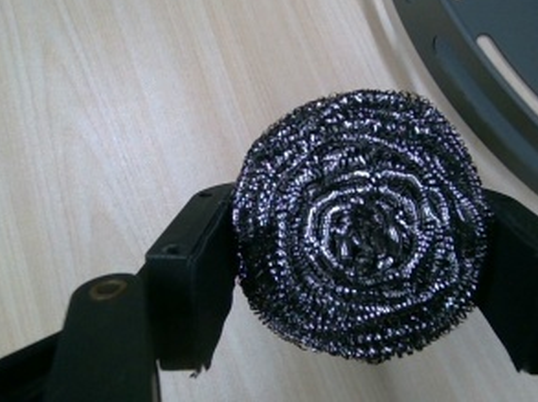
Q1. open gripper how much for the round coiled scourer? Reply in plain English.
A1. 1.9 inches wide.

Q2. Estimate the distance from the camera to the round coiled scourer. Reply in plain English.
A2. It's 2.8 inches away.

